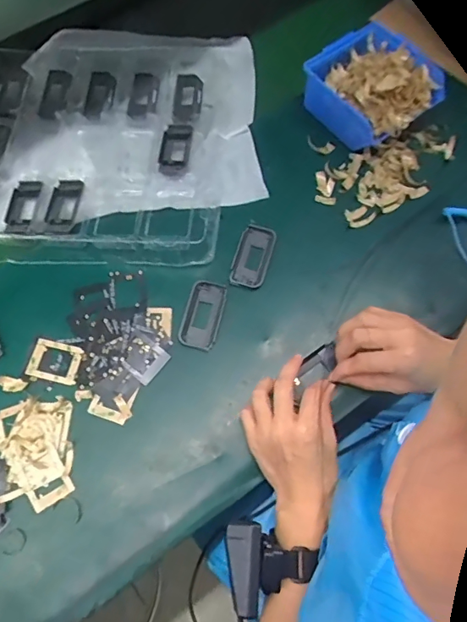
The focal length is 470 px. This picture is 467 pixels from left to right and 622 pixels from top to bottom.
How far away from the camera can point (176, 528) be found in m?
0.436

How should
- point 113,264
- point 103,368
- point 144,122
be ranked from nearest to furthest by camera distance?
point 103,368 < point 113,264 < point 144,122

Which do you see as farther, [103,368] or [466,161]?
[466,161]

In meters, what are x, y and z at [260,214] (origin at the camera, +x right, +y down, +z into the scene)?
(0.033, -0.115, 0.560)

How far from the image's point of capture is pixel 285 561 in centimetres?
39.2

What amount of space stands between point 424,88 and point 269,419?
0.431 metres

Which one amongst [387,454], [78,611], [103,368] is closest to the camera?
[387,454]

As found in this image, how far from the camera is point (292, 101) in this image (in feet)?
2.022

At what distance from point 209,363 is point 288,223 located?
19.1 centimetres

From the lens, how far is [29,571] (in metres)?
0.428

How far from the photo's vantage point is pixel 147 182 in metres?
0.568

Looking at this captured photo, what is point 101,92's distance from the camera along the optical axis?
2.117ft

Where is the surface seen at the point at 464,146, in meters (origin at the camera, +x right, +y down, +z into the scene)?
(0.278, -0.197, 0.567)

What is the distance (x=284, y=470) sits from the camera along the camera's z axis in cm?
42.1

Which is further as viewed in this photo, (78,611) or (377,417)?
(377,417)

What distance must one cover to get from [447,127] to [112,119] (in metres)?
0.426

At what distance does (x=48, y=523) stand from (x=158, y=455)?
0.117m

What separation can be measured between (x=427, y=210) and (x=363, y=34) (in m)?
0.237

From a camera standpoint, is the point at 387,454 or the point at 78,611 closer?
the point at 387,454

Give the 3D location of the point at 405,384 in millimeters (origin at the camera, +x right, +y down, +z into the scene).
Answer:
(165, 70, 454)

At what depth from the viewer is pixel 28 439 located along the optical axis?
461 millimetres

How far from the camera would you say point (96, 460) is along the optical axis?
461 millimetres

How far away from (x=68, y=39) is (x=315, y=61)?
0.351m
